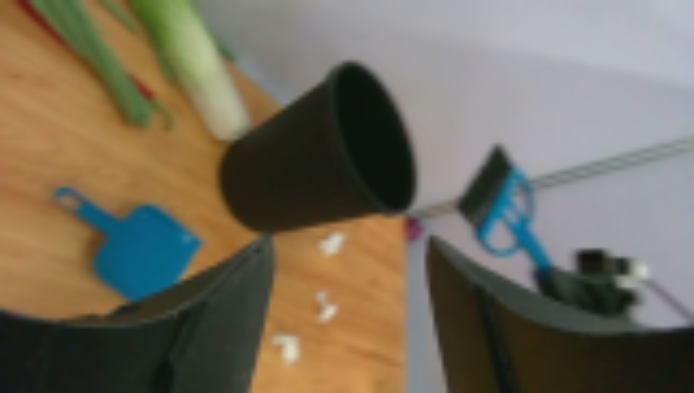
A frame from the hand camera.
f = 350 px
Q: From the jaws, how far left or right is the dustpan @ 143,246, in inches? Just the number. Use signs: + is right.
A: -11.0
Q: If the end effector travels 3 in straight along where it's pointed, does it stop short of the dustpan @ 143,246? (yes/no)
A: Yes
